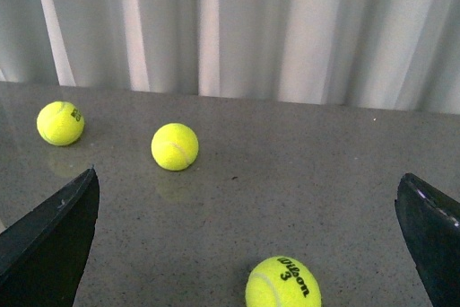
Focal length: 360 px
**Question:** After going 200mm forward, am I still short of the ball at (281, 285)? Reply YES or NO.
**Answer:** NO

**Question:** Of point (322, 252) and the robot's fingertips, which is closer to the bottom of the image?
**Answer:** Point (322, 252)

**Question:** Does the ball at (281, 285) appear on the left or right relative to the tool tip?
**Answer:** Right

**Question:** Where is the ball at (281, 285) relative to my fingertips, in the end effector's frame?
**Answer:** 50mm right, then 216mm down, then 107mm forward

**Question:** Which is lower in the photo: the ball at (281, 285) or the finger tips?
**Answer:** The ball at (281, 285)

